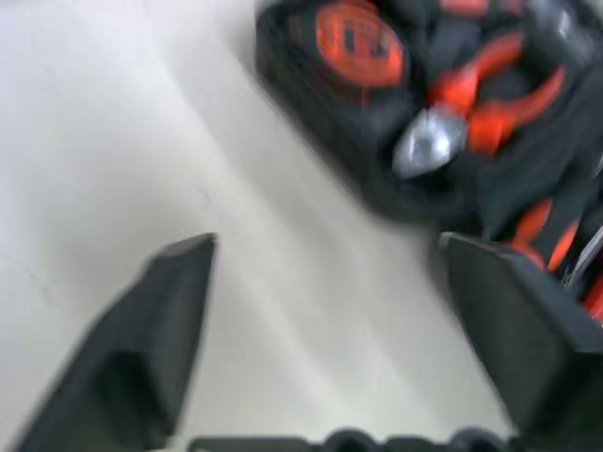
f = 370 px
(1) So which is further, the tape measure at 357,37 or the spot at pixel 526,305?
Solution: the tape measure at 357,37
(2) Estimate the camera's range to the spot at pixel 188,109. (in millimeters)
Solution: approximately 163 mm
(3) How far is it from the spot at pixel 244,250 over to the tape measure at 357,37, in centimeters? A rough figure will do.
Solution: approximately 12 cm
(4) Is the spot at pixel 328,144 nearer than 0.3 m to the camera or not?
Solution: yes
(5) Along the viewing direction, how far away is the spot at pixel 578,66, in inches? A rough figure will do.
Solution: approximately 8 in
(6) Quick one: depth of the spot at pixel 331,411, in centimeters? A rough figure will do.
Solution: approximately 13 cm
